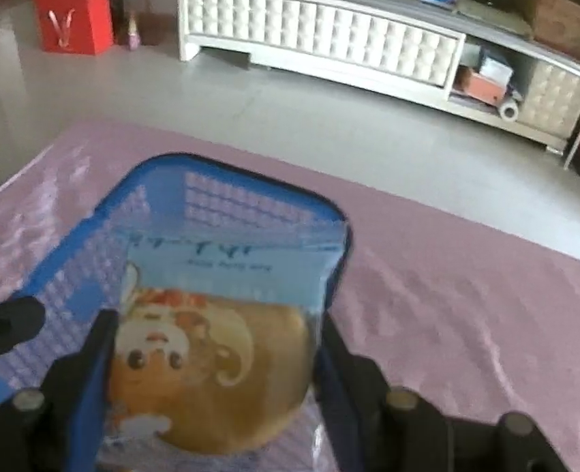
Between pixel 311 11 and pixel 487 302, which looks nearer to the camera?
pixel 487 302

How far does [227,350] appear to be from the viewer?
9.6 centimetres

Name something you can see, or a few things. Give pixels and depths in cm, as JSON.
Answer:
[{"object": "basket", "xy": [233, 172], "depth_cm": 31.7}]

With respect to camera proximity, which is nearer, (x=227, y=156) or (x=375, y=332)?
(x=375, y=332)

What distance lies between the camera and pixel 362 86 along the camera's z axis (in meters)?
1.56

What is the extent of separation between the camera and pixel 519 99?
1.42 metres

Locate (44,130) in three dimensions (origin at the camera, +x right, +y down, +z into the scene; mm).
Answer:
(-868, -376, 1271)

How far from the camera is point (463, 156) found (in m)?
1.41

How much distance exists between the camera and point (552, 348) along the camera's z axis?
0.38 meters

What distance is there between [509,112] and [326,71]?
0.76 m

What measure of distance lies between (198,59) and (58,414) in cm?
184.1

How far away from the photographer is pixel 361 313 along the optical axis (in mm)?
389

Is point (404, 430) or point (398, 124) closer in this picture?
point (404, 430)

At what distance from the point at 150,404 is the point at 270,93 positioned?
155.0cm

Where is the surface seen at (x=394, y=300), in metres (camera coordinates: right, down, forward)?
(0.104, 0.064, 0.403)

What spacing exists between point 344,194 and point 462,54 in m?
1.25

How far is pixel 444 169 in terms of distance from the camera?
1338mm

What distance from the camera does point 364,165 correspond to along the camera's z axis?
129.9 cm
